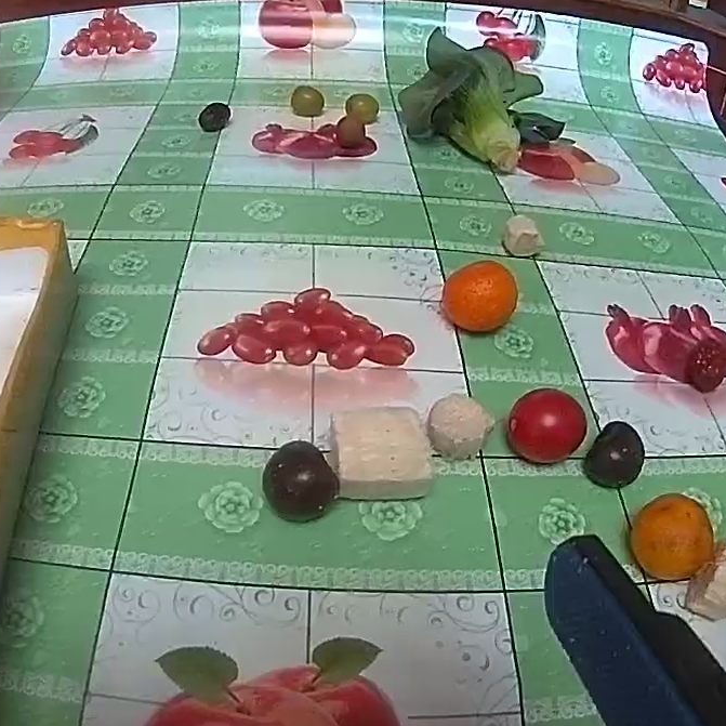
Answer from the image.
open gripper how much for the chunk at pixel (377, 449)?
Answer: 3.3cm
